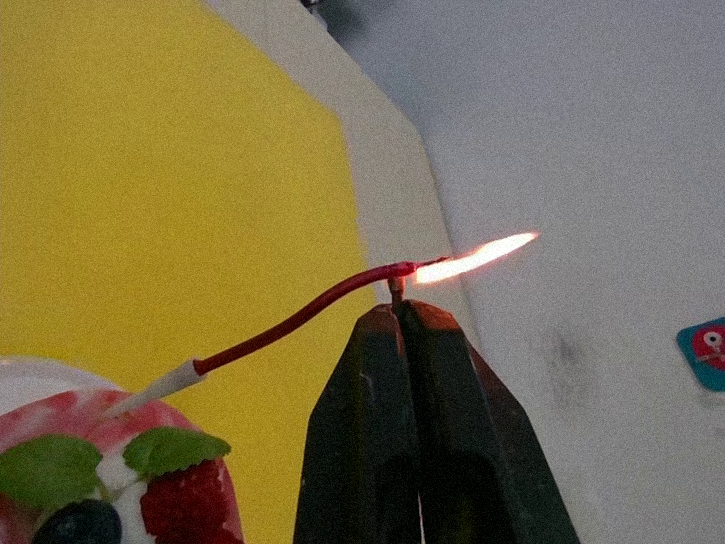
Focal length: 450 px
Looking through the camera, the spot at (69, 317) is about 18 centimeters away.
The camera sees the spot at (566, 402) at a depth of 56 centimeters.
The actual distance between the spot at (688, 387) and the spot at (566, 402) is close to 13 centimeters.
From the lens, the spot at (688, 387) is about 49 centimeters away.
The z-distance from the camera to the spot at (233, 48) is 37 centimeters.
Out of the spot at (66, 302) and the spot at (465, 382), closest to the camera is the spot at (465, 382).
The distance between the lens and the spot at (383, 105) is 68 centimeters.
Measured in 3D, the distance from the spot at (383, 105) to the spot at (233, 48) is 34 centimeters.
